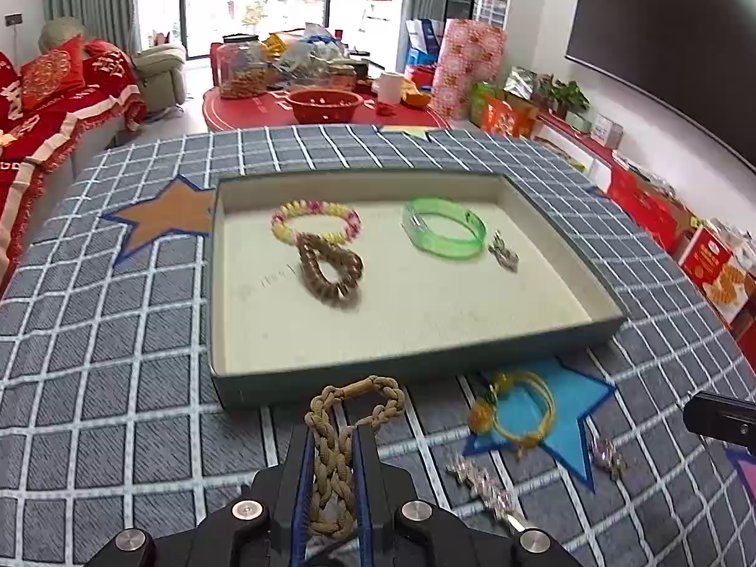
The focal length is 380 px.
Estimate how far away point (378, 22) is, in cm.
310.4
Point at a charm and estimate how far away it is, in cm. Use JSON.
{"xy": [506, 257], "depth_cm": 29.7}
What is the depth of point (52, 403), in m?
0.194
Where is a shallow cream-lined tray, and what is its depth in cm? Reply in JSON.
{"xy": [424, 313], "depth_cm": 25.2}
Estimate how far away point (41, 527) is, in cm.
14.3
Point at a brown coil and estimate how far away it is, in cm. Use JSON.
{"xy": [314, 249], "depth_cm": 27.7}
